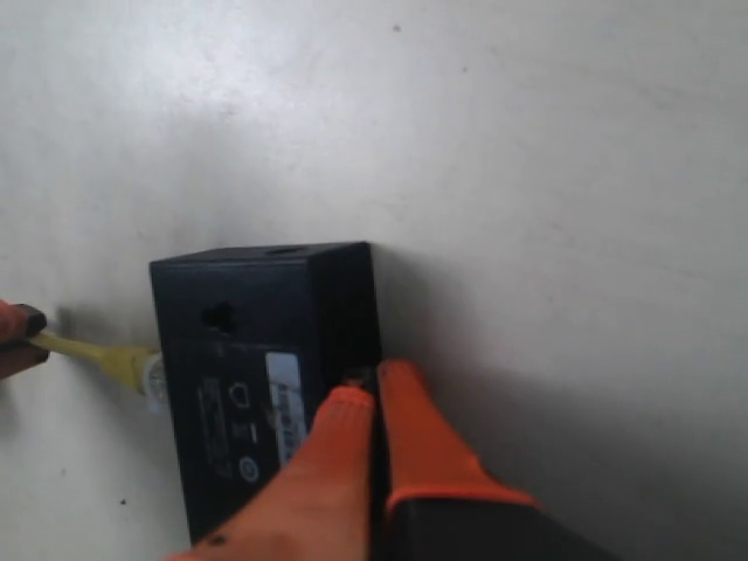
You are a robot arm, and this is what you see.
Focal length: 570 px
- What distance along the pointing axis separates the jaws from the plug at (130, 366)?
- approx. 1.9 in
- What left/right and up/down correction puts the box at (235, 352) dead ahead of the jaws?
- 1.2 in to the left and 0.5 in up
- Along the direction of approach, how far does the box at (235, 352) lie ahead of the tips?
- approx. 0.3 in
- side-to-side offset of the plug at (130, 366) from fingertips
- 2.8 in to the left
